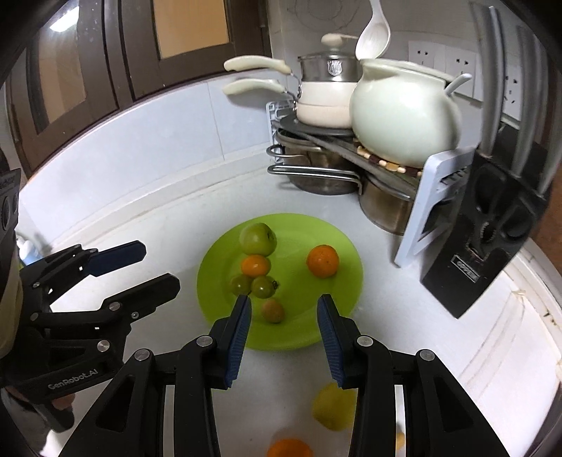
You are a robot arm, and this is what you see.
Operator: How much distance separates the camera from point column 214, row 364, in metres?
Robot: Approximately 0.067 m.
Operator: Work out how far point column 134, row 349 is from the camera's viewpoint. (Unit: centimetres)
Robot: Approximately 21.8 cm.
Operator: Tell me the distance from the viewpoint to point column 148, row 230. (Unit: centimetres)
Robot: Approximately 40.2 cm.
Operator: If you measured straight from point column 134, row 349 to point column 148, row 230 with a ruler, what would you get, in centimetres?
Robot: Approximately 26.6 cm.
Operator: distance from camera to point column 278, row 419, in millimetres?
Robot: Approximately 163 mm.
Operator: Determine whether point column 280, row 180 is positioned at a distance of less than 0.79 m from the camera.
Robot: Yes.
